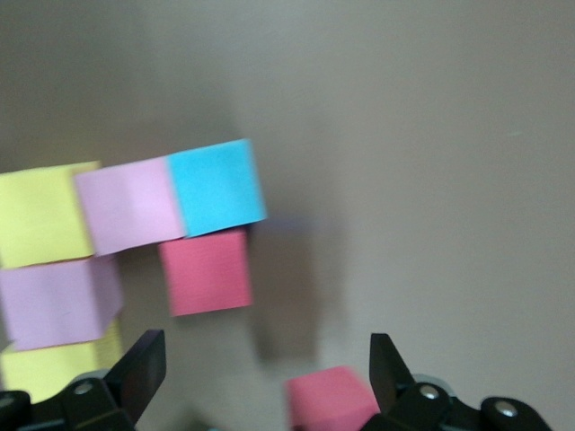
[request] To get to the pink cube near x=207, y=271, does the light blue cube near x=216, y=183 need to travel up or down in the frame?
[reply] Down
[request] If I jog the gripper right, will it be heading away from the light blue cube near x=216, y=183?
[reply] Yes
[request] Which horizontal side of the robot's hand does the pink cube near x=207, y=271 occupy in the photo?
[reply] Left
